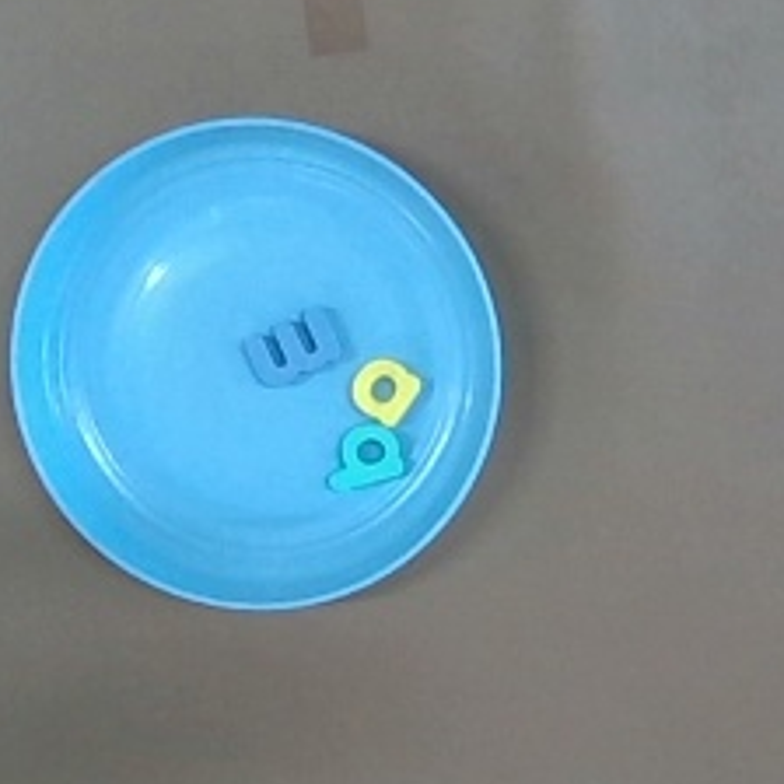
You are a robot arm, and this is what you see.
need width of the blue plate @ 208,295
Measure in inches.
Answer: About 7.8 in.
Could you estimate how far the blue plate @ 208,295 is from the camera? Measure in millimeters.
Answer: About 562 mm.
